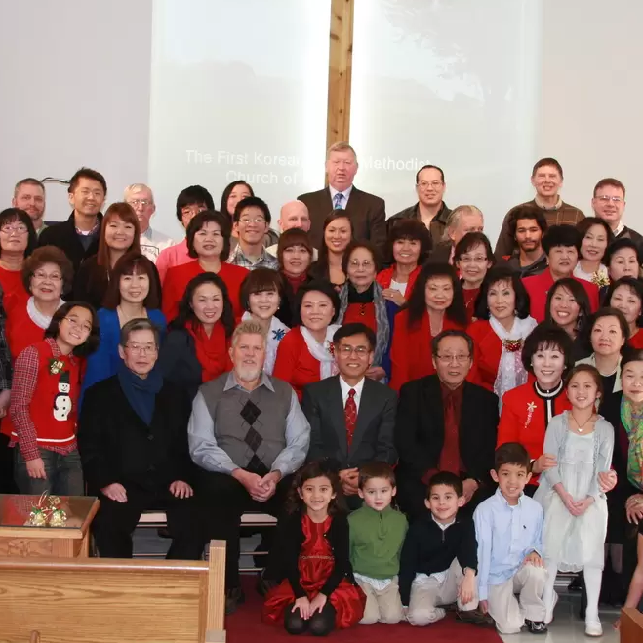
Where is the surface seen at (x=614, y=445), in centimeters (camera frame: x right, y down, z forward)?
(119, 50, 467)

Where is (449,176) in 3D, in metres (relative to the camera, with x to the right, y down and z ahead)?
(0.88, -1.00, 7.94)

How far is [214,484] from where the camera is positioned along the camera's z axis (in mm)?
4645

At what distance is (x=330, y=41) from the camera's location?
7883mm

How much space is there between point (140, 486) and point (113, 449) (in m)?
0.19

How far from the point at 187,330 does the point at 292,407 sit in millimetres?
597

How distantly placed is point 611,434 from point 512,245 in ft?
5.39

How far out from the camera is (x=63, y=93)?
25.8 feet

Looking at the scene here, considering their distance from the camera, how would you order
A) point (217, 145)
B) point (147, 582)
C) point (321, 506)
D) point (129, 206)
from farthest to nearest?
1. point (217, 145)
2. point (129, 206)
3. point (321, 506)
4. point (147, 582)

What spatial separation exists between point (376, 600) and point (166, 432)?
1.09m

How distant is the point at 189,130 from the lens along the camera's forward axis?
7.89 m

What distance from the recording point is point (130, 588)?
2.67 meters

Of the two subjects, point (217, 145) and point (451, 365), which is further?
point (217, 145)

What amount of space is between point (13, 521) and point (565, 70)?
5.59m

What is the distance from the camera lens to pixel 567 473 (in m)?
4.54

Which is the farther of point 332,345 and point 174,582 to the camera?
point 332,345

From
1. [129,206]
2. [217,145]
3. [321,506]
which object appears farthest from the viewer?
[217,145]

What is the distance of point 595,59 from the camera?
26.1 feet

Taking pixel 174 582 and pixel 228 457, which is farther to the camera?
pixel 228 457

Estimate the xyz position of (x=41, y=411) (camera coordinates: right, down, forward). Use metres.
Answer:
(-1.10, 0.35, 4.59)

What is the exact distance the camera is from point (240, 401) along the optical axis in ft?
15.6

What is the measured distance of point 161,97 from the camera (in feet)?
25.9

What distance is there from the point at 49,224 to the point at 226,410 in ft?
5.78
